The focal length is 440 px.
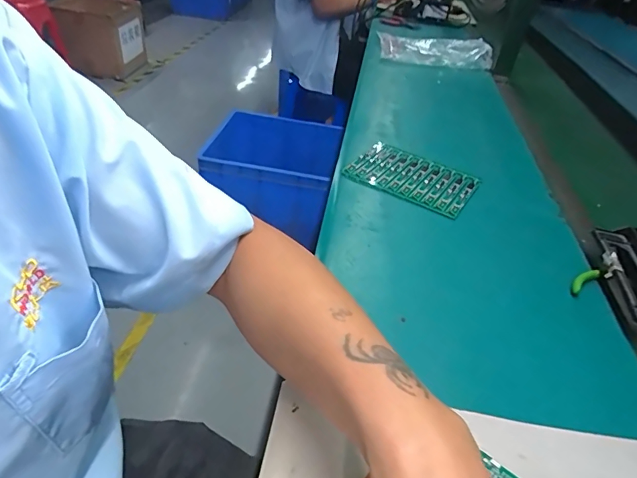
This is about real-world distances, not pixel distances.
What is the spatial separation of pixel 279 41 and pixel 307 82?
0.19 m

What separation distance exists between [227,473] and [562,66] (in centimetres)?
120.8

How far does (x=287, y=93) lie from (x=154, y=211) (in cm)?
172.6

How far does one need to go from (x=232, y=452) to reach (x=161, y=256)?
0.874 ft

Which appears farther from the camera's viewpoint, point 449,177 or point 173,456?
point 449,177

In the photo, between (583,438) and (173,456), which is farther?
(173,456)

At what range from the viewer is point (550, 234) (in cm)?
54.2

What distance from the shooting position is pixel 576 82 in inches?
42.65

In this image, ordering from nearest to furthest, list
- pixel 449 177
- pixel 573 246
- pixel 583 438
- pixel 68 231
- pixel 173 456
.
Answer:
pixel 68 231, pixel 583 438, pixel 173 456, pixel 573 246, pixel 449 177

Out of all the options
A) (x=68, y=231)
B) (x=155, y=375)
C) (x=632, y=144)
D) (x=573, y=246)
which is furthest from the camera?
(x=155, y=375)

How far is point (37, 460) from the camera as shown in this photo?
0.30 metres

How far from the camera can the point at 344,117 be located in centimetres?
171.9

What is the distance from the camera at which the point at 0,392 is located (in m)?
0.24

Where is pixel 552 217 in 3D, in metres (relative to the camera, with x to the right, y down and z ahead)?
(0.300, -0.027, 0.565)

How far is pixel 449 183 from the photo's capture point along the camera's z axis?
59.3 cm

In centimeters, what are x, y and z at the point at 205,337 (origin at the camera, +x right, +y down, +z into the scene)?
(-32.2, 27.9, 124.4)

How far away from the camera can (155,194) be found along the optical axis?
0.29 metres

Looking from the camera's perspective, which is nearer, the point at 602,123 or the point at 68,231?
the point at 68,231

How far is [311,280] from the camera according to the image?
0.30 meters

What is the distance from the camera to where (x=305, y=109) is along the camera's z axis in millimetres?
1850

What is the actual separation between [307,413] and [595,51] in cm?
154.4

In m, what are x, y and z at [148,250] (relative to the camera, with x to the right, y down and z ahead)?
(-0.118, 0.008, 0.303)

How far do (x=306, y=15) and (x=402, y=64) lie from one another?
30.77 inches
